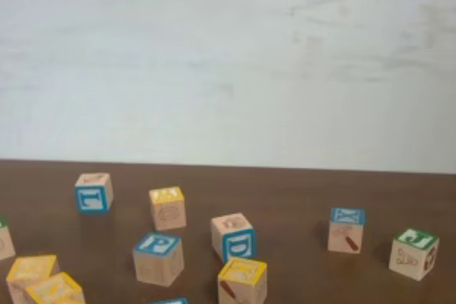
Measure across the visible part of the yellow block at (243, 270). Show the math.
Actual span ≈ 3.0 cm
Edges: (225, 267), (262, 274)
Span in the image = √((262 - 225)² + (274 - 267)²) = 38 px
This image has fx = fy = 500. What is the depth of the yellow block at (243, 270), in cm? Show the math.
Depth = focal length · actual span / span in the image = 500 · 3.0 / 38 = 39.5 cm
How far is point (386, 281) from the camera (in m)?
0.422
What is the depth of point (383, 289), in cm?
41.3
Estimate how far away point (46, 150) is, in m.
0.636
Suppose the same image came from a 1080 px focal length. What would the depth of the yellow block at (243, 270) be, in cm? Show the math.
Depth = focal length · actual span / span in the image = 1080 · 3.0 / 38 = 85.3 cm
